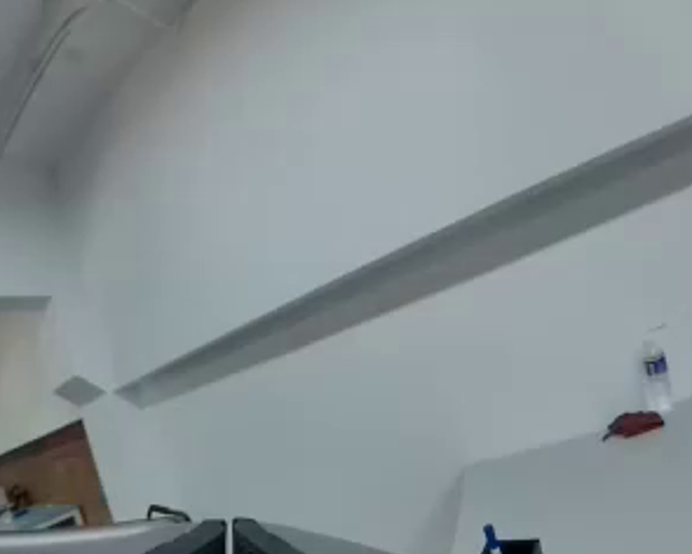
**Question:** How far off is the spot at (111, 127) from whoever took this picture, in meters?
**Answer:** 1.460 meters from the camera.

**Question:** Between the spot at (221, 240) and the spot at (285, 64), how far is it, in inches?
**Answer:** Around 25.2 inches, point to point.

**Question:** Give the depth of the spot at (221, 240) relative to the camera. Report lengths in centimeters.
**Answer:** That's 117.9 centimeters.

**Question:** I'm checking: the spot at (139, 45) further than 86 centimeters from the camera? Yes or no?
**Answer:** Yes

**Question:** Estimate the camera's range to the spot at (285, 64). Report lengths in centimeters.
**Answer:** Approximately 115.5 centimeters.

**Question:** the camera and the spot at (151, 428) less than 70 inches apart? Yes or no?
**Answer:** Yes

